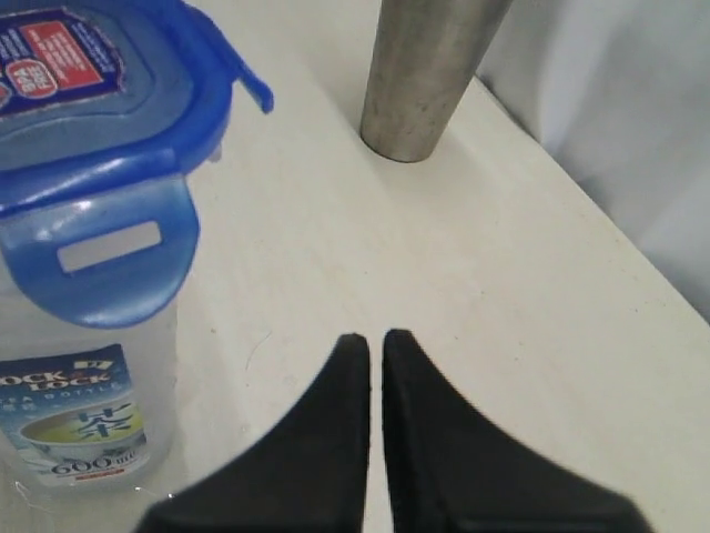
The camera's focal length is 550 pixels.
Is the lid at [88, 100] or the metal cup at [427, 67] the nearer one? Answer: the lid
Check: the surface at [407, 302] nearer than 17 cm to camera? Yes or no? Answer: no
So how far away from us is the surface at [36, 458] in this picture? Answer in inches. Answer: about 7.2 in
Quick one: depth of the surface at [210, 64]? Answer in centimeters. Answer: about 13.2 cm
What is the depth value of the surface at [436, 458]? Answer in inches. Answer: about 2.7 in
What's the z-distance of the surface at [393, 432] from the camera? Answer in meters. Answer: about 0.097 m
